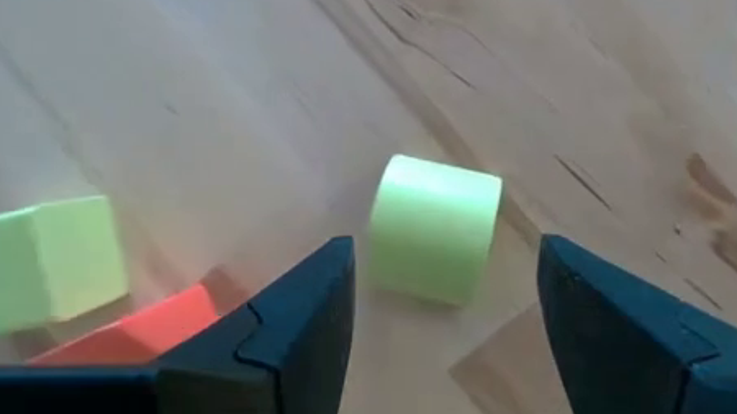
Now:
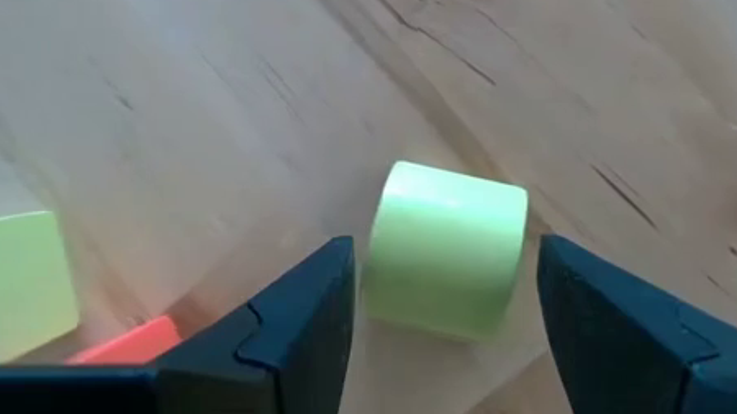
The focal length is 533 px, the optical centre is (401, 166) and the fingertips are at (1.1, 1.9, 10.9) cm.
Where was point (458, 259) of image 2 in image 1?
[442, 234]
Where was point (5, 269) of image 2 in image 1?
[69, 242]
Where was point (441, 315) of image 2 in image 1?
[428, 281]
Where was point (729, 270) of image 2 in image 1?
[673, 247]
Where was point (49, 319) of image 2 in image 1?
[102, 287]
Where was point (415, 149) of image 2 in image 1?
[408, 144]
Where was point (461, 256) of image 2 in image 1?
[444, 231]
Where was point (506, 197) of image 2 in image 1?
[484, 184]
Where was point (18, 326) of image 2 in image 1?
[77, 291]
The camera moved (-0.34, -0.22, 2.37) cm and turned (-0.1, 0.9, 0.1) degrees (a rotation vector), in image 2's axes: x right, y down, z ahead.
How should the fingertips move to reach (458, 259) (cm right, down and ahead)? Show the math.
Match in image 1: (442, 234)
Lens distortion: small
With the camera's turn undone = (442, 234) rotated by (0.1, -0.9, -0.1) degrees = (434, 233)
Shift in y = 233 - 259 = -26 px
Pixels from centre = 233 - 166 = 67 px
Depth = (focal length * move down - pixels from centre * move ahead) / shift = (533 * (-0.22) - 67 * 2.37) / (-26) = (-117.26 - 158.79) / (-26) = -276.05 / (-26) = 10.6 cm
Right of the camera = (x - centre x) * depth / focal length = (458 - 401) * 10.6 / 533 = 1.1 cm
Down from the camera = (y - centre y) * depth / focal length = (259 - 166) * 10.6 / 533 = 1.8 cm
Offset = (right, down, depth) - fingertips = (1.1, 1.8, 10.6) - (1.1, 1.9, 10.9) = (0.0, -0.1, -0.3) cm
Between the fingers? yes
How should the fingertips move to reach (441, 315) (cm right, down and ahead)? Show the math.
Match in image 1: (428, 281)
Lens distortion: small
With the camera's turn undone = (428, 281) rotated by (0.1, -0.9, -0.1) degrees = (420, 280)
Shift in y = 280 - 315 = -35 px
Pixels from centre = 280 - 166 = 114 px
Depth = (focal length * move down - pixels from centre * move ahead) / shift = (533 * (-0.22) - 114 * 2.37) / (-35) = (-117.26 - 270.18) / (-35) = -387.44 / (-35) = 11.1 cm
Right of the camera = (x - centre x) * depth / focal length = (441 - 401) * 11.1 / 533 = 0.8 cm
Down from the camera = (y - centre y) * depth / focal length = (315 - 166) * 11.1 / 533 = 3.1 cm
Offset = (right, down, depth) - fingertips = (0.8, 3.1, 11.1) - (1.1, 1.9, 10.9) = (-0.3, 1.2, 0.2) cm
Between the fingers? maybe
